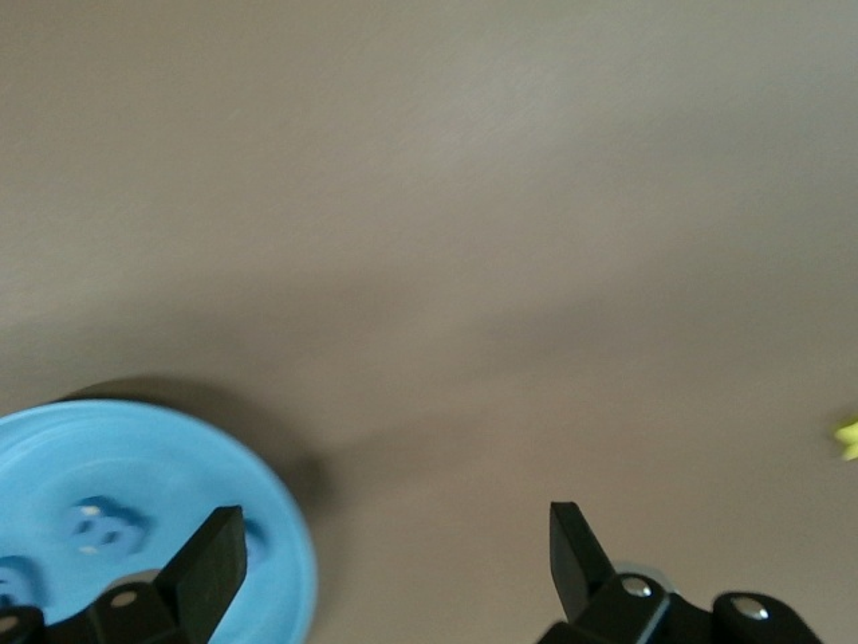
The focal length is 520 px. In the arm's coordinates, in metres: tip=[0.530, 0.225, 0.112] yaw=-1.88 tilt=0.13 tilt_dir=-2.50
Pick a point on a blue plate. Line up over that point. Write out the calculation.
Blue plate: pixel (109, 482)
Where the gripper would land: (386, 392)
Error right in the picture ≈ -0.144 m
Error up in the picture ≈ -0.040 m
Picture right, in the arm's axes = (cos(yaw), sin(yaw)) = (cos(-1.88), sin(-1.88)) = (-0.304, -0.953)
Picture up, in the arm's axes = (-sin(yaw), cos(yaw)) = (0.953, -0.304)
Move = error right × picture right + error up × picture up = -0.144 × (-0.304, -0.953) + (-0.040) × (0.953, -0.304) = (0.006, 0.149) m
New position = tip + move = (0.530, 0.225) + (0.006, 0.149) = (0.536, 0.374) m
Distance to move = √(0.006² + 0.149²) = 0.149 m
Lined up before moving (within 0.02 m)? 0.149 ≥ 0.02, so no
